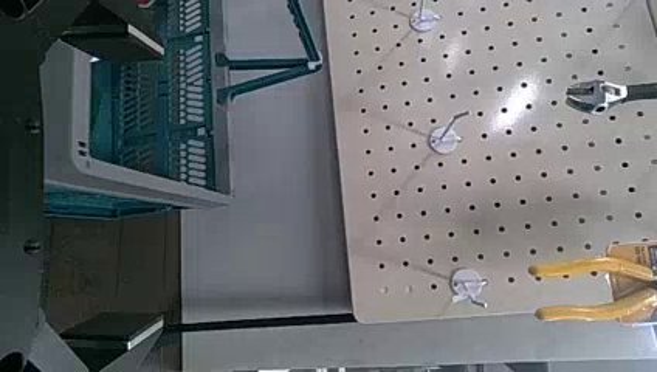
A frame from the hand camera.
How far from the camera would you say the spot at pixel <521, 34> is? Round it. 17in
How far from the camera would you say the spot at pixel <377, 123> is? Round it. 17in
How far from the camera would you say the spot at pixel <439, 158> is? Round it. 16in
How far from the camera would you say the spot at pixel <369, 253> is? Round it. 16in
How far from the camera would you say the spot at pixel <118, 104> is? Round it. 16in
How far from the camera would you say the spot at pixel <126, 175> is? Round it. 8in
